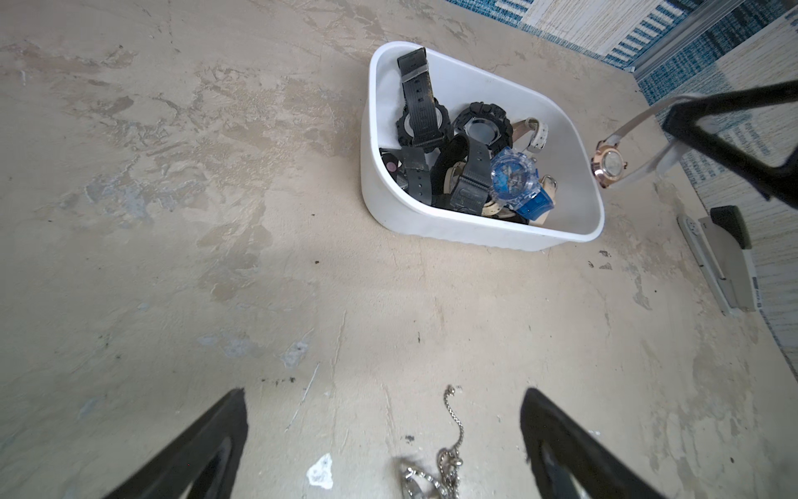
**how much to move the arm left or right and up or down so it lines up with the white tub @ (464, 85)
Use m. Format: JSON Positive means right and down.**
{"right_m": 0.079, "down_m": -0.093}

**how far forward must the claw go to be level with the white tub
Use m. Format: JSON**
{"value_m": 0.254}

